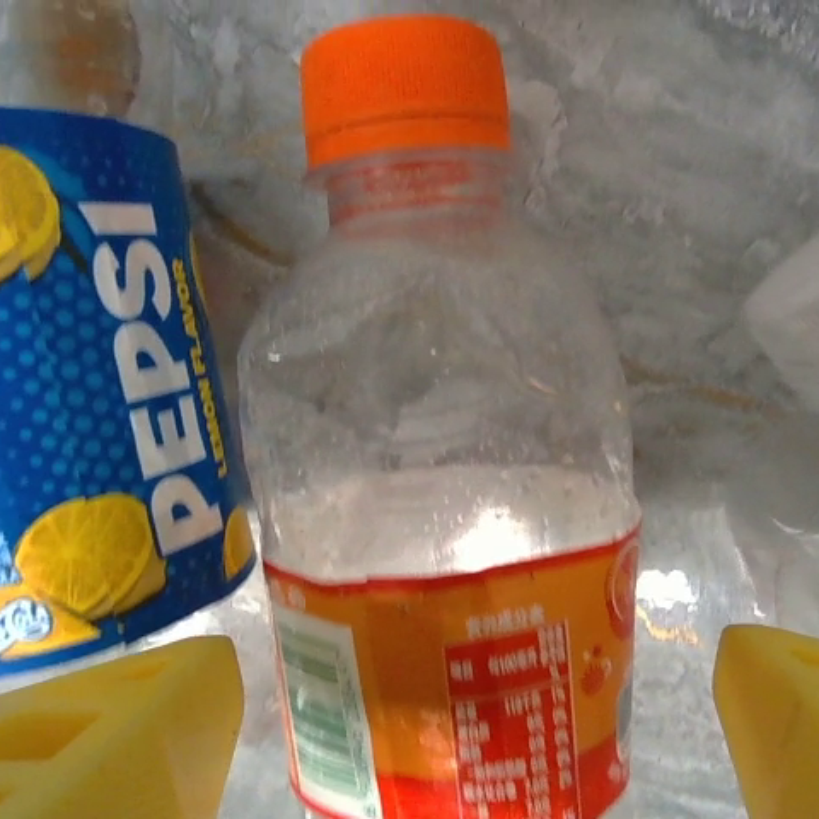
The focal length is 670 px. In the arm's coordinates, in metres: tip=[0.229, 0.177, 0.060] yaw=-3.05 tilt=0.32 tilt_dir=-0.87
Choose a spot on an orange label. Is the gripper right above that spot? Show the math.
Orange label: pixel (410, 674)
Where the gripper would land: (479, 662)
Gap right in the image ≈ -0.004 m
Gap up in the image ≈ 0.008 m
Image right, in the arm's axes = (cos(yaw), sin(yaw)) = (cos(-3.05), sin(-3.05)) = (-0.996, -0.091)
Image up, in the arm's axes = (-sin(yaw), cos(yaw)) = (0.091, -0.996)
Move = gap right × image right + gap up × image up = -0.004 × (-0.996, -0.091) + 0.008 × (0.091, -0.996) = (0.005, -0.008) m
Target = tip + move = (0.229, 0.177) + (0.005, -0.008) = (0.234, 0.169) m
Length of the move = √(0.005² + (-0.008)²) = 0.009 m
Lined up (within 0.02 m)? 0.009 < 0.02, so yes
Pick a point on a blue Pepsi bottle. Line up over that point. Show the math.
Blue Pepsi bottle: pixel (60, 425)
Where the gripper would land: (479, 662)
Gap right in the image ≈ -0.058 m
Gap up in the image ≈ 0.033 m
Image right, in the arm's axes = (cos(yaw), sin(yaw)) = (cos(-3.05), sin(-3.05)) = (-0.996, -0.091)
Image up, in the arm's axes = (-sin(yaw), cos(yaw)) = (0.091, -0.996)
Move = gap right × image right + gap up × image up = -0.058 × (-0.996, -0.091) + 0.033 × (0.091, -0.996) = (0.061, -0.028) m
Target = tip + move = (0.229, 0.177) + (0.061, -0.028) = (0.290, 0.149) m
Length of the move = √(0.061² + (-0.028)²) = 0.067 m
Lined up before the move (within 0.02 m)? 0.067 ≥ 0.02, so no
